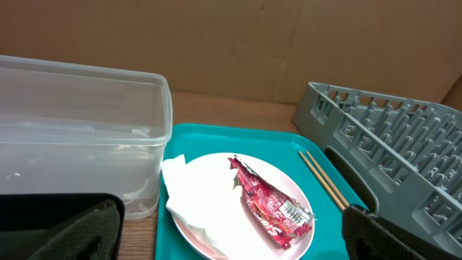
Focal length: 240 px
**Question:** How far must the end effector move forward until its tips are level with the plate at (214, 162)?
**Answer:** 8.9 inches

**Question:** How should I move, left or right, to get my gripper in line with the plate?
**Answer:** Left

